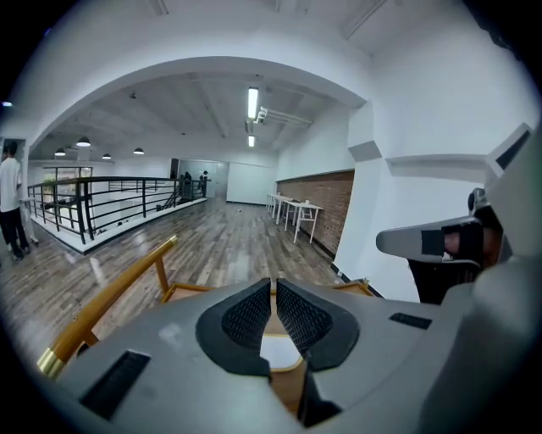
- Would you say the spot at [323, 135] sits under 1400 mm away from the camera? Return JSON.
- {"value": false}
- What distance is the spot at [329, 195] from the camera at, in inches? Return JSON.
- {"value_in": 88.2}
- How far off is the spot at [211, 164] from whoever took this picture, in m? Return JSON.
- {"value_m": 5.257}
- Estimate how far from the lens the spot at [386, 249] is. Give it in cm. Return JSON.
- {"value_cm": 11.1}
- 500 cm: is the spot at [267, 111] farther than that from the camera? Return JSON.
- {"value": false}
